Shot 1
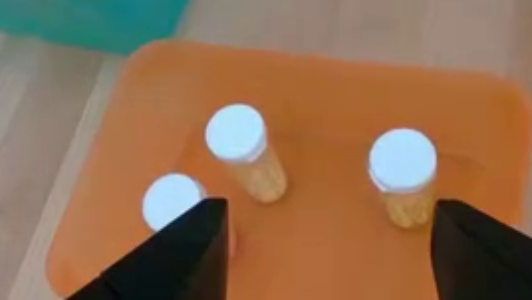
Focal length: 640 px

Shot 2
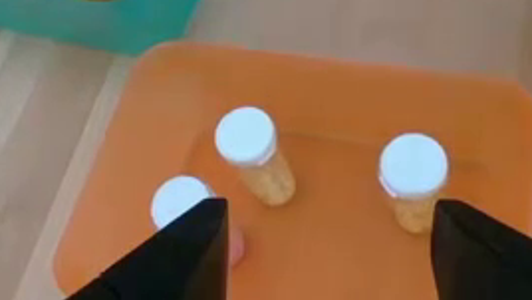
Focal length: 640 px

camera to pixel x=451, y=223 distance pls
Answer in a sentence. It's roughly 9.7 centimetres from the lens.
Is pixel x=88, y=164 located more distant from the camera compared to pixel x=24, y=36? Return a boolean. false
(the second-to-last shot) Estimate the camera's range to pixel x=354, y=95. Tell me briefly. About 30.4 centimetres from the camera.
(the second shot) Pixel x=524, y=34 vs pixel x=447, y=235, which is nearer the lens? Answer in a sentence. It's pixel x=447, y=235.
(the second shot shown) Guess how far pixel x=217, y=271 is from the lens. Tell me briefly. 9.6 centimetres.
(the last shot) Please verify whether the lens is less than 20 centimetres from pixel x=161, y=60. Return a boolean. false
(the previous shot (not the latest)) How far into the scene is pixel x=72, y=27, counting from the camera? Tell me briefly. About 38.1 centimetres.
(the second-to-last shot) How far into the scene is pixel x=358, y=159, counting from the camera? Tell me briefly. About 33.5 centimetres from the camera.
